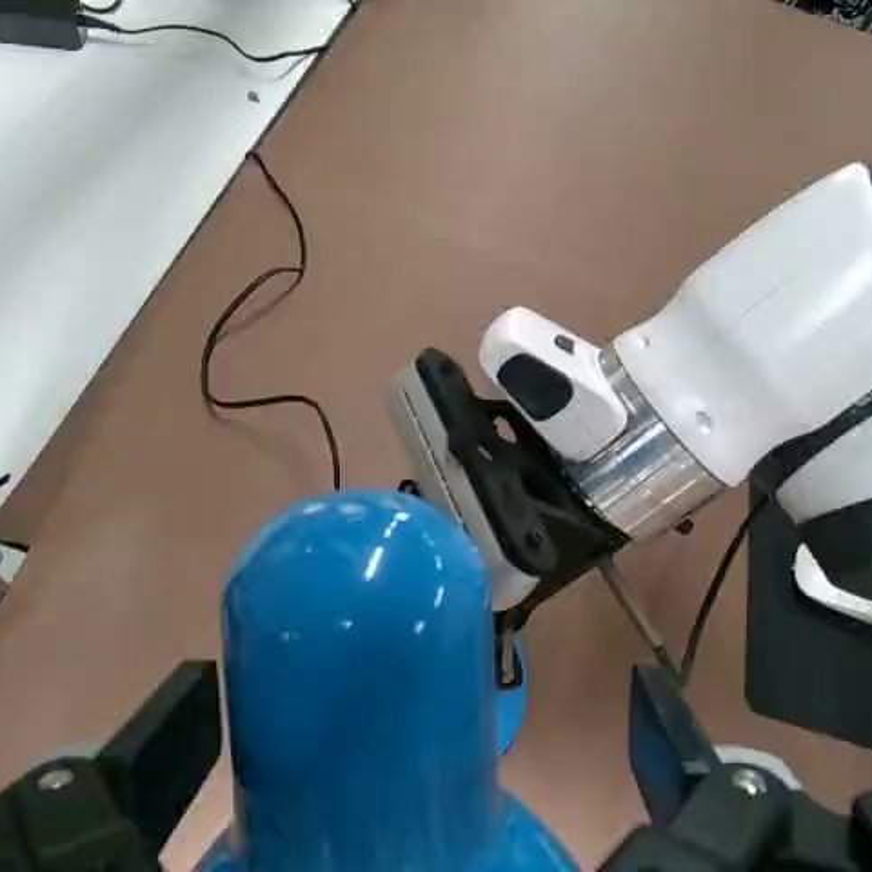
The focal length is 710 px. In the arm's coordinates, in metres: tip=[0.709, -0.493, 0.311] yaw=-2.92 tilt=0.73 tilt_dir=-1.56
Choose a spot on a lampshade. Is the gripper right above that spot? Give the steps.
Lampshade: at (358, 627)
Spot straight below the gripper: (429, 674)
Error right in the picture ≈ -0.017 m
Error up in the picture ≈ -0.004 m
Picture right, in the arm's axes = (cos(yaw), sin(yaw)) = (cos(-2.92), sin(-2.92)) = (-0.976, -0.220)
Picture up, in the arm's axes = (-sin(yaw), cos(yaw)) = (0.220, -0.976)
Move = error right · picture right + error up · picture up = -0.017 · (-0.976, -0.220) + (-0.004) · (0.220, -0.976) = (0.016, 0.008) m
Goal = tip + move = (0.709, -0.493) + (0.016, 0.008) = (0.725, -0.485) m
Length of the move = √(0.016² + 0.008²) = 0.018 m
Lined up (within 0.02 m)? 0.018 < 0.02, so yes
